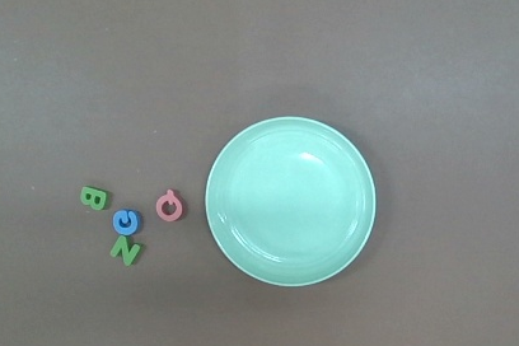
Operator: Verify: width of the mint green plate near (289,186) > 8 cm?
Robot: Yes
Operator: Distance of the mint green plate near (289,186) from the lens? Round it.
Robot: Estimated at 59 cm.
